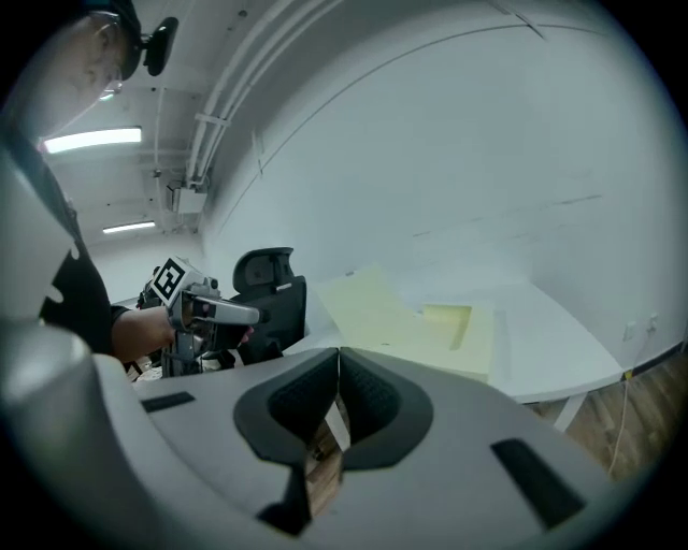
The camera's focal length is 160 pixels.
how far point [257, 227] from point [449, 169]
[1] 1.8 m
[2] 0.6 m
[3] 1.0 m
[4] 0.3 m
[1]
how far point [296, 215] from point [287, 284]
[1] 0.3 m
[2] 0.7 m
[2]
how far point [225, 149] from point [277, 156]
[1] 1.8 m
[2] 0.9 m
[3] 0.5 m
[1]
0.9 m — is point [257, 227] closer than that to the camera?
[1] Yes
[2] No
[2]
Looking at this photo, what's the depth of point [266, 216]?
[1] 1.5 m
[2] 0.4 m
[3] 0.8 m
[1]
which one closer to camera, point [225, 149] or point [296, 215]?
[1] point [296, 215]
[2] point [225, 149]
[1]
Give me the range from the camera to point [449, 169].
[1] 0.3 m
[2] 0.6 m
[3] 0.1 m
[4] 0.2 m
[2]
